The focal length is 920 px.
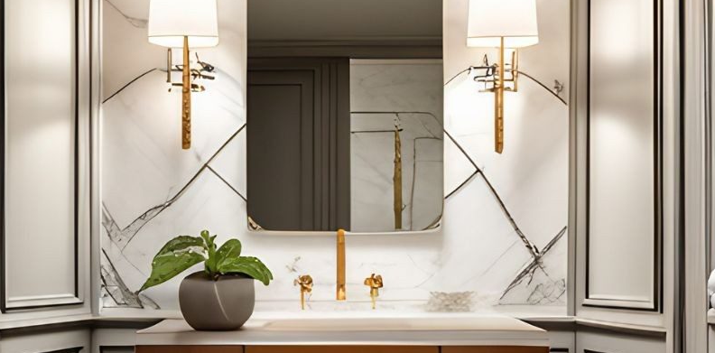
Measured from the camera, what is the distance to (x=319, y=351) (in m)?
2.51

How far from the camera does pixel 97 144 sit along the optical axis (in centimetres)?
305

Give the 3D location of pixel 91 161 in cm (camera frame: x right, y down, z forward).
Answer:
(-88, -5, 303)

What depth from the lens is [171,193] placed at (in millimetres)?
3059

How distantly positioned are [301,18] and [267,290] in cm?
91

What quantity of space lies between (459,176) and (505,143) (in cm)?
19

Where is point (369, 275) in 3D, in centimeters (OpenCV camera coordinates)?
(4, 33, 306)

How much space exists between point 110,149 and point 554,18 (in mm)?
1544

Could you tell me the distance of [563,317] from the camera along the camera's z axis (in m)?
2.99

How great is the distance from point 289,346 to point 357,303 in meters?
0.57

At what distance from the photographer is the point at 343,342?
253cm

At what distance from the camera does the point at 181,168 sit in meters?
3.06

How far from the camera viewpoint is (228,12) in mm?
3081

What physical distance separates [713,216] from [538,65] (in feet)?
3.06

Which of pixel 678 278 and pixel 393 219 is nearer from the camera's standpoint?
pixel 678 278

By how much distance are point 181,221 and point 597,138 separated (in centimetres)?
138

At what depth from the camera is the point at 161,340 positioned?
252 centimetres

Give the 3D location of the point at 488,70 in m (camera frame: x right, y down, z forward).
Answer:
(0.43, -0.35, 3.04)

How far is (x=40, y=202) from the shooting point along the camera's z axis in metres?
2.77

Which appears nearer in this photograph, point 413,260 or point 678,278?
point 678,278

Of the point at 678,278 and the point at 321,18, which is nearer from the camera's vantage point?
the point at 678,278
